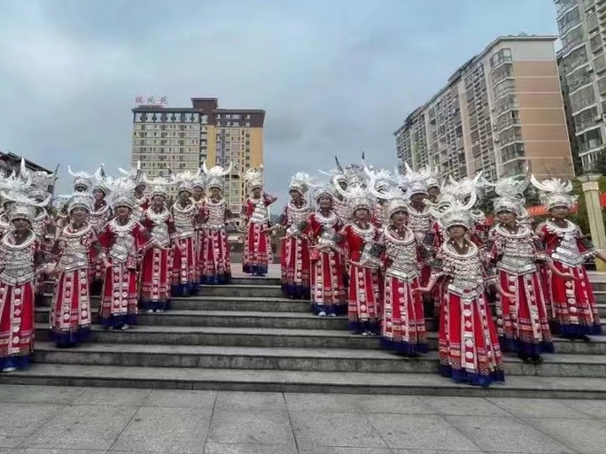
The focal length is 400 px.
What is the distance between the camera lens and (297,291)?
26.6ft

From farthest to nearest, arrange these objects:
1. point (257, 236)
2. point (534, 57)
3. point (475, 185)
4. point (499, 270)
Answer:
point (534, 57)
point (257, 236)
point (475, 185)
point (499, 270)

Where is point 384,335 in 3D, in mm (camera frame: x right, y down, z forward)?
(1107, 1568, 6415)

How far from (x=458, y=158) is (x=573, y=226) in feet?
192

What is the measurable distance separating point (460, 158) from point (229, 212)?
5759 cm

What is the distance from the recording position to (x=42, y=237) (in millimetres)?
6043

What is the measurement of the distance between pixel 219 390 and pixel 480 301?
356 cm

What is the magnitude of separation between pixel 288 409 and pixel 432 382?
2.04 m

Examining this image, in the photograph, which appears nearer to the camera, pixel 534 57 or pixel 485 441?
pixel 485 441

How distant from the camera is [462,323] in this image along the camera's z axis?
5.75 m

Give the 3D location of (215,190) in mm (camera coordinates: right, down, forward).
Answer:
(-2092, -870, 9138)

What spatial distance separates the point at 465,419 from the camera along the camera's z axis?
496 centimetres

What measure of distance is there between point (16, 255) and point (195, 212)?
12.1 ft

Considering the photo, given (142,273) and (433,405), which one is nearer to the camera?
(433,405)

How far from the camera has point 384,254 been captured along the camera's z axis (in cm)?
639

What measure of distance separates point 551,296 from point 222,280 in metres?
5.92

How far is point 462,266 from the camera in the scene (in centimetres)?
571

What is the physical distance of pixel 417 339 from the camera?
6321mm

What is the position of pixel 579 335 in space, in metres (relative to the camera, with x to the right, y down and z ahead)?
(4.15, 1.62, 7.28)

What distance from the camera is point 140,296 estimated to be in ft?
22.9

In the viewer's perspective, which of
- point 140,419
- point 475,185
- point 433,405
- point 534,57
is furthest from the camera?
point 534,57

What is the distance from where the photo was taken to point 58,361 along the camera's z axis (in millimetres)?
5455

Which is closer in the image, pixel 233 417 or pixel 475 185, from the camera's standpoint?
pixel 233 417
